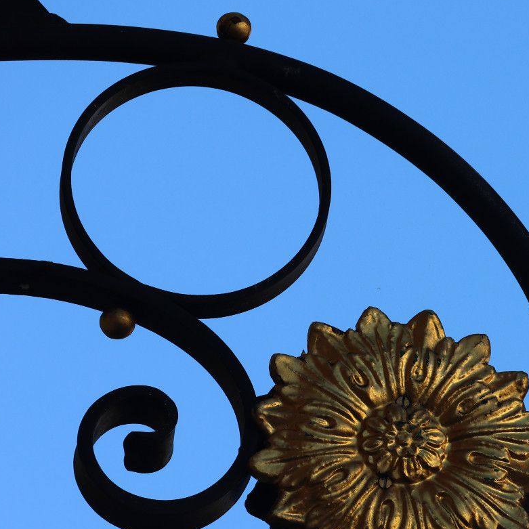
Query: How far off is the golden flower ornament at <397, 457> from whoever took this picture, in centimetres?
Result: It's about 130.4 centimetres away.
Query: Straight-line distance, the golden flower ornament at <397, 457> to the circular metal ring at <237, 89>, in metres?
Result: 0.240 metres
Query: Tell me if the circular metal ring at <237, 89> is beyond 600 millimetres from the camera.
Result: yes
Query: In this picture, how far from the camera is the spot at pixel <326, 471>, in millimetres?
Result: Estimated at 1295 millimetres.
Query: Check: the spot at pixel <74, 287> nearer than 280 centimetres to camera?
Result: yes
